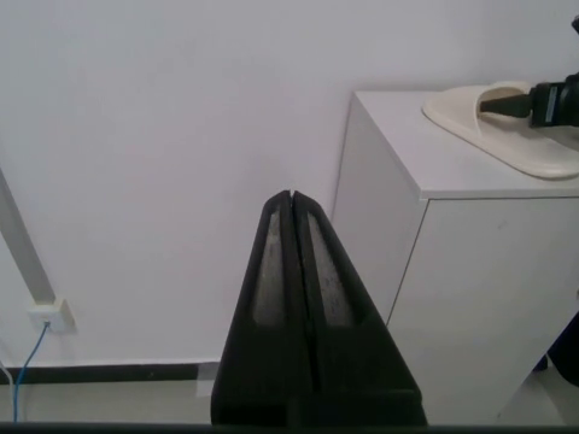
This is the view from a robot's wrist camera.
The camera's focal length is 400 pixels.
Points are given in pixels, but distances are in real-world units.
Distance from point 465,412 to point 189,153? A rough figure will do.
541 millimetres
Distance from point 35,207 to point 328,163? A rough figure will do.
447 millimetres
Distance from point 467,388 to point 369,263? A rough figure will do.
232 millimetres
